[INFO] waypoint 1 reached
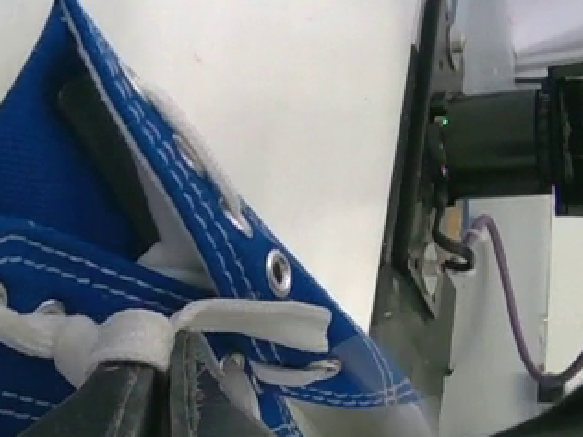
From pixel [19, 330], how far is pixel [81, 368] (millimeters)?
They're about 12 millimeters apart.
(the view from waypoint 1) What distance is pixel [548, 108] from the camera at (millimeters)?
440 millimeters.
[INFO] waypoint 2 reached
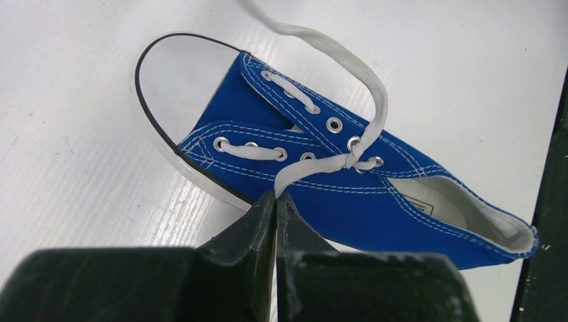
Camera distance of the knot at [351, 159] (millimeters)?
161 millimeters, roughly.
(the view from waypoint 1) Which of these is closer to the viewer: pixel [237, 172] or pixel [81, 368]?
Should be pixel [81, 368].
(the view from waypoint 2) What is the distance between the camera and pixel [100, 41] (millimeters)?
Maybe 197 millimeters.
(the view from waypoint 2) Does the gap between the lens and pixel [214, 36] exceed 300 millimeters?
no
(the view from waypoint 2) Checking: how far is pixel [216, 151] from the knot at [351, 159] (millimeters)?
Roughly 77 millimeters in a straight line.
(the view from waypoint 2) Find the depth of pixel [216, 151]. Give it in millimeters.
Roughly 170 millimeters from the viewpoint.
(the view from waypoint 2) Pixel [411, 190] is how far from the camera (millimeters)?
Somewhere near 205 millimeters.
